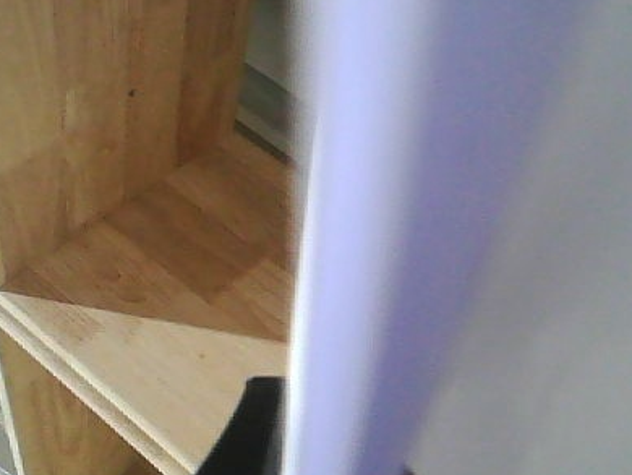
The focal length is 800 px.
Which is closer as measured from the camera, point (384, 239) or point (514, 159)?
point (384, 239)

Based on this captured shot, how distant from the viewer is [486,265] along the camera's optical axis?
0.192 metres

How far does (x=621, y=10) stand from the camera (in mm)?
189

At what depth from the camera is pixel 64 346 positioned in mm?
646

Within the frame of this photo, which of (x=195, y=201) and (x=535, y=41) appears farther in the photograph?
(x=195, y=201)

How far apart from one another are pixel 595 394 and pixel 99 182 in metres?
0.514

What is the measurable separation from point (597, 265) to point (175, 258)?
53.1cm

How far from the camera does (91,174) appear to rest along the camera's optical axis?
2.231 ft

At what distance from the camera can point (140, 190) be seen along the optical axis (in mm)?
758

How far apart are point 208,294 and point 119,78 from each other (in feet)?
0.657

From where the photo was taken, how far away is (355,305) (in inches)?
4.18

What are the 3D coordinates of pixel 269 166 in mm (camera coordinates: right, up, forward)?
(-49, 75, 829)

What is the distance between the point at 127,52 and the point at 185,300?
21.5 centimetres

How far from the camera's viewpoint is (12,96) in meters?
0.548

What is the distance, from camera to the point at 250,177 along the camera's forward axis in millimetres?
811

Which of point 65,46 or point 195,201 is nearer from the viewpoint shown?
point 65,46

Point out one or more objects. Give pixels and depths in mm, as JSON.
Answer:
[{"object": "paper", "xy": [559, 195], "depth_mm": 208}]

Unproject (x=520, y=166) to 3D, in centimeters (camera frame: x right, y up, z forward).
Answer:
(4.5, 1.6, 17.5)
